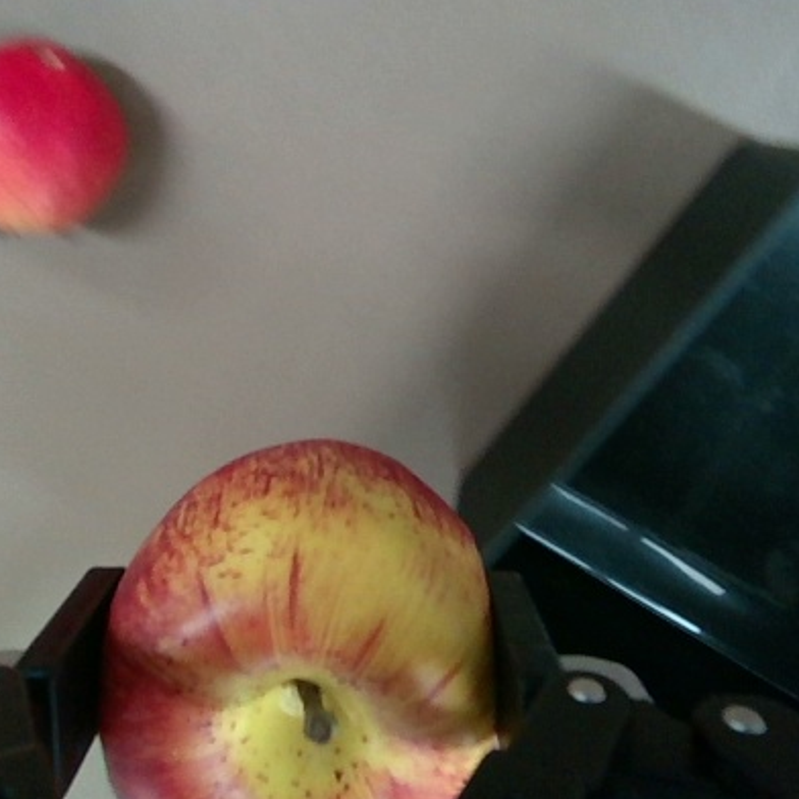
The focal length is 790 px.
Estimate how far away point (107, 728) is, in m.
0.134
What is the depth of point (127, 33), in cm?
35.5
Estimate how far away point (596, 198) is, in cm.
35.5
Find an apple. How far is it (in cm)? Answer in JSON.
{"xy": [298, 651], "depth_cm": 12.9}
